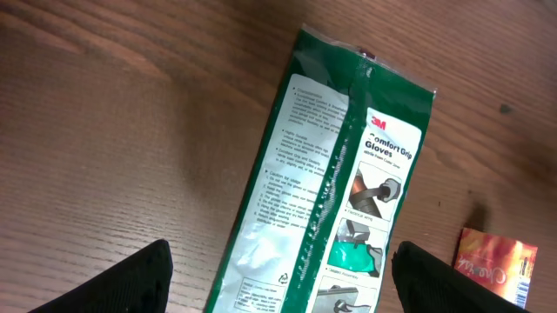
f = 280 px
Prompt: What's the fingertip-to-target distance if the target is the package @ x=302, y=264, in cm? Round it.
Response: About 13 cm

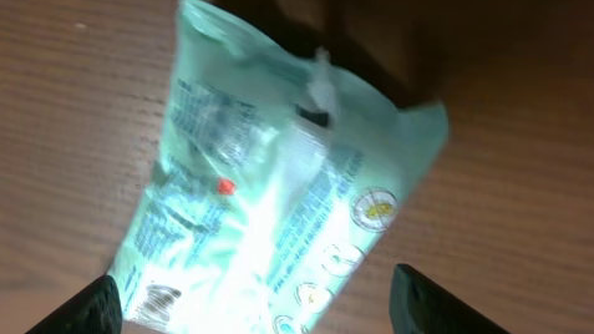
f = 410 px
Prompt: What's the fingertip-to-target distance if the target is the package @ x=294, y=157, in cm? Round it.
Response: About 4 cm

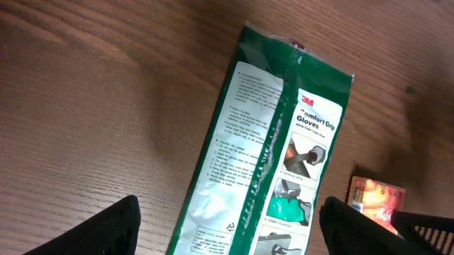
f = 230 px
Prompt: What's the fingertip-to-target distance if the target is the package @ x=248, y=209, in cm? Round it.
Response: About 13 cm

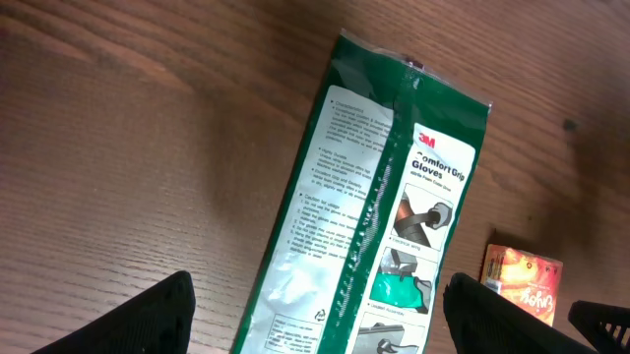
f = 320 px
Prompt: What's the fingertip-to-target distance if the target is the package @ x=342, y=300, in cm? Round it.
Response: About 13 cm

